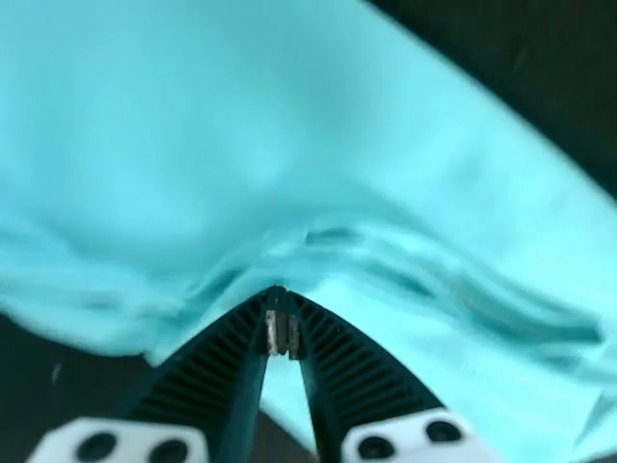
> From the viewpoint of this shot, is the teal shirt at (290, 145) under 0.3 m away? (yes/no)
Yes.
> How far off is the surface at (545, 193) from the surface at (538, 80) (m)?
roughly 0.036 m
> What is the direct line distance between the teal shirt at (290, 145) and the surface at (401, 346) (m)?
0.081 m
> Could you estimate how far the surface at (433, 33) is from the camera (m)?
0.124 m from the camera.
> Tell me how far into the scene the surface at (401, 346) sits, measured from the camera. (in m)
The depth is 0.156 m.
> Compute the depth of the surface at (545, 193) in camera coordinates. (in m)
Roughly 0.142 m from the viewpoint.
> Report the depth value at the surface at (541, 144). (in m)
Its depth is about 0.137 m.
